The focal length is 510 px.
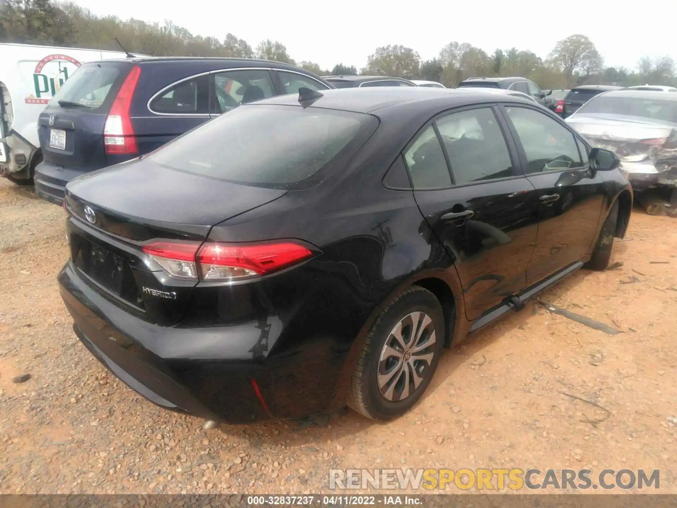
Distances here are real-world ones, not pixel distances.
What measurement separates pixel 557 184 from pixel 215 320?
2558mm

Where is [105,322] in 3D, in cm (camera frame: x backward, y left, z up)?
(-228, 104, -31)

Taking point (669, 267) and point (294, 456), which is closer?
point (294, 456)

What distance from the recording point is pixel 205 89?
17.1 feet

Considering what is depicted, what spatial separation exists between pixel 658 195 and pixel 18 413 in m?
7.78

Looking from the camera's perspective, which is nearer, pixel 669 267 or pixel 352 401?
pixel 352 401

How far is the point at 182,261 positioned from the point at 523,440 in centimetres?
191

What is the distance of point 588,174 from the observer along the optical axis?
390cm

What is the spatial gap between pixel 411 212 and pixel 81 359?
2.21 metres

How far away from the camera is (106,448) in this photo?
2.47 meters

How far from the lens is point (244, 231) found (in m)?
1.96

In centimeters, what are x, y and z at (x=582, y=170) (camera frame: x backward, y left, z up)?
(-386, -185, 63)

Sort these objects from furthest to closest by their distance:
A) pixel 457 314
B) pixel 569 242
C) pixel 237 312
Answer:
pixel 569 242
pixel 457 314
pixel 237 312

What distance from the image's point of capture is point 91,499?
2.20 m

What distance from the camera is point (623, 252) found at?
17.5ft

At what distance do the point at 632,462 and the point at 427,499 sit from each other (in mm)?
1048

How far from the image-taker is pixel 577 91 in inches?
610

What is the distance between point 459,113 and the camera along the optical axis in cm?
297

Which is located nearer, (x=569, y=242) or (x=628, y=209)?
(x=569, y=242)

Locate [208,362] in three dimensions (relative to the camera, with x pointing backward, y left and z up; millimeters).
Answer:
(-1998, 508, -423)

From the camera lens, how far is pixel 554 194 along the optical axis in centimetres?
343

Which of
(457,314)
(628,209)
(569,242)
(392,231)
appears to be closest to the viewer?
(392,231)

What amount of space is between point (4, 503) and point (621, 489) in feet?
8.91
